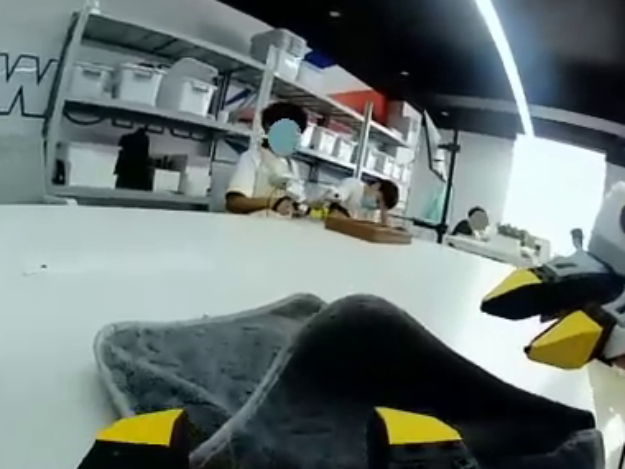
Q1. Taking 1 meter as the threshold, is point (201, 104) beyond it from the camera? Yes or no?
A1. yes

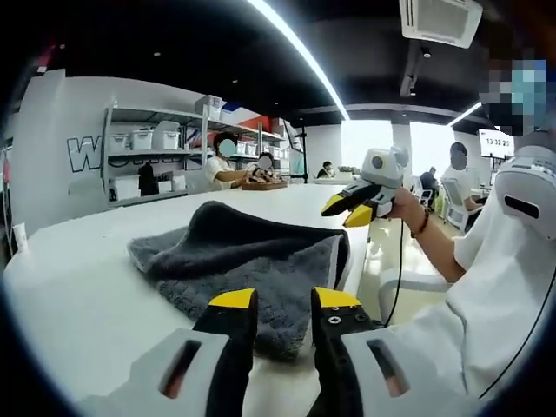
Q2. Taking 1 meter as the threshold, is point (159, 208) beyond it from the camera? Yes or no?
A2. no

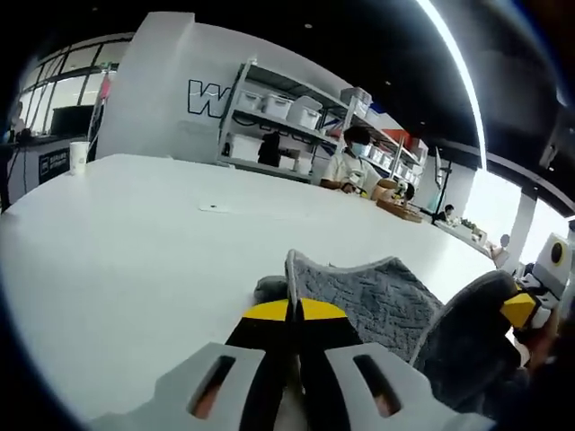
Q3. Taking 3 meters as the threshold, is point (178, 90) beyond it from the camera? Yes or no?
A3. no

